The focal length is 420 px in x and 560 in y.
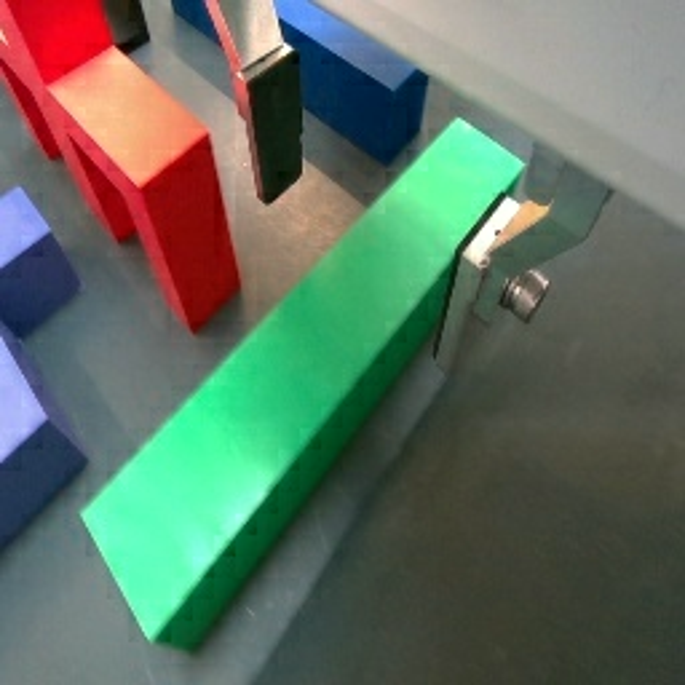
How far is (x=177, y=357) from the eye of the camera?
0.620 feet

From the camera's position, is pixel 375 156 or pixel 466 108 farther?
pixel 466 108

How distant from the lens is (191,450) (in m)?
0.13

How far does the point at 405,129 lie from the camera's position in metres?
0.24

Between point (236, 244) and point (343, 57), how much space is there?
9.4cm

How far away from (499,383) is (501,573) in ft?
0.20

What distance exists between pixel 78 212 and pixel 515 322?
0.739 ft

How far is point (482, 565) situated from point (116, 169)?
0.499ft

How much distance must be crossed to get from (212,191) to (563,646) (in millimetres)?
153

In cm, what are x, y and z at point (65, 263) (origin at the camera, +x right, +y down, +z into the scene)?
(-12.5, -2.7, 19.2)

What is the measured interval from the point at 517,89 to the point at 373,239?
10.8 centimetres

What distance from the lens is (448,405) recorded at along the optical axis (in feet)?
0.53

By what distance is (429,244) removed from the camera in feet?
0.55

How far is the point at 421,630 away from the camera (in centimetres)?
10.6

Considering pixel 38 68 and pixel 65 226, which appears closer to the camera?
pixel 38 68

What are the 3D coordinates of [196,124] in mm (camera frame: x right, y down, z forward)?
(-50, -59, 151)

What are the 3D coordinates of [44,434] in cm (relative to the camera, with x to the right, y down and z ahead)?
(-10.3, 2.5, 14.6)

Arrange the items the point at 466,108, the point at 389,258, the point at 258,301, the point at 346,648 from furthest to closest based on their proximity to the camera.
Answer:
the point at 466,108 > the point at 258,301 > the point at 389,258 > the point at 346,648

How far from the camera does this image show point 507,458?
125 mm

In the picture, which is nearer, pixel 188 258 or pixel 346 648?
pixel 346 648

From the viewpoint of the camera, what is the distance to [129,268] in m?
0.21

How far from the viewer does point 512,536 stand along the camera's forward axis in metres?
0.11

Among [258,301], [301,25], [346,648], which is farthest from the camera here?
[301,25]
